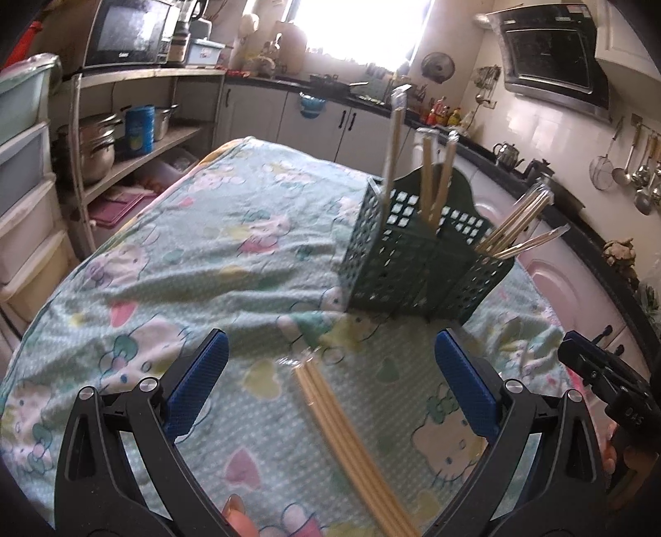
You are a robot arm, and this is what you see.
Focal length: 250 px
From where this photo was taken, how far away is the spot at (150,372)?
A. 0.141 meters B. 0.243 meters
A.
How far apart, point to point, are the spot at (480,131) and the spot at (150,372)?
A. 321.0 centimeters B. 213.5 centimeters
B.
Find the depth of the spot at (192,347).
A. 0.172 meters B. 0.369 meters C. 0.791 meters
A.
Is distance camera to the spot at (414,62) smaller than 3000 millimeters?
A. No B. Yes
B.
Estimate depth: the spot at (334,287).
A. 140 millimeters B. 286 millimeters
B.
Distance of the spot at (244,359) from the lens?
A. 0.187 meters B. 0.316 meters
A.
